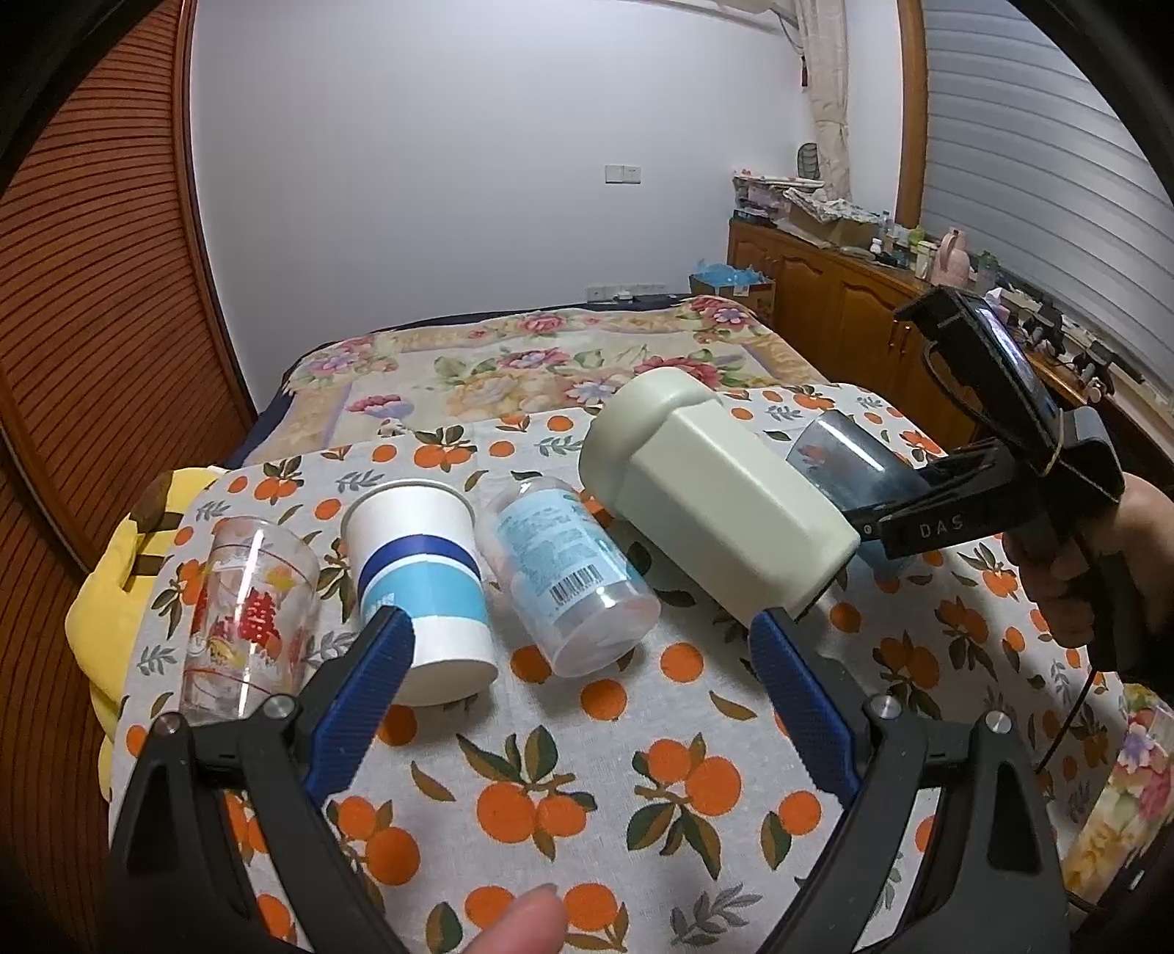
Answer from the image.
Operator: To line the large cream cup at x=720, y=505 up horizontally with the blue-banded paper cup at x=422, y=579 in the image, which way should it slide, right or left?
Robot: left
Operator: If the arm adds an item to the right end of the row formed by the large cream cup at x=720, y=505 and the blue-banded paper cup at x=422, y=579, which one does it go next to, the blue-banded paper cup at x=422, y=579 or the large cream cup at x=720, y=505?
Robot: the large cream cup
